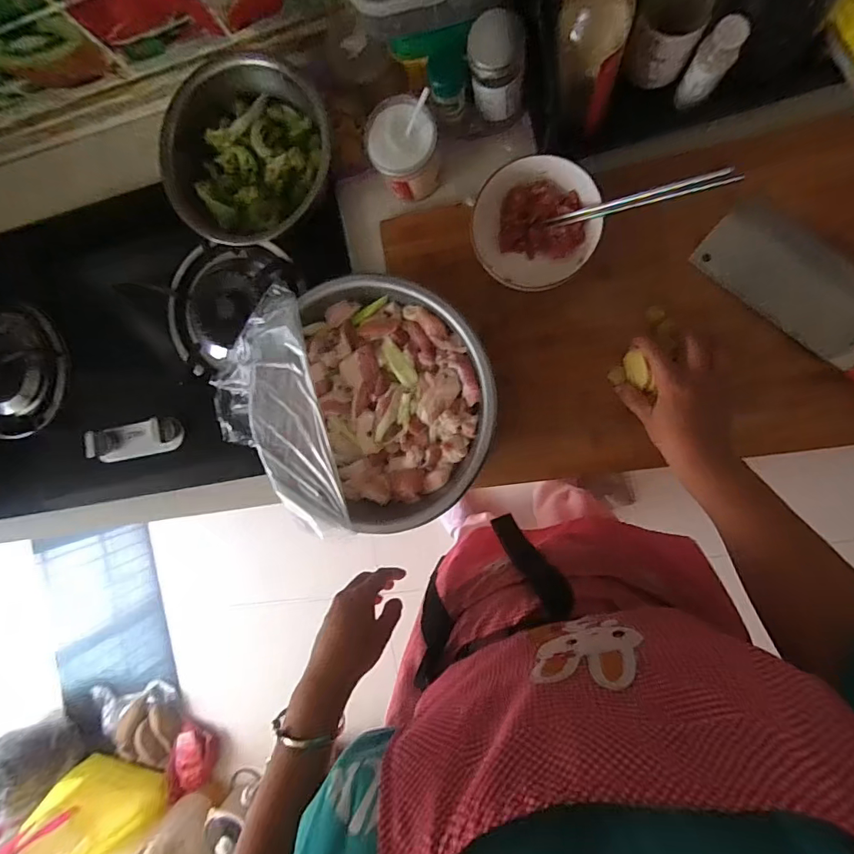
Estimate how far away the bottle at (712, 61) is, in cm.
48.1
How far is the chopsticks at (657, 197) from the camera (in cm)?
47.8
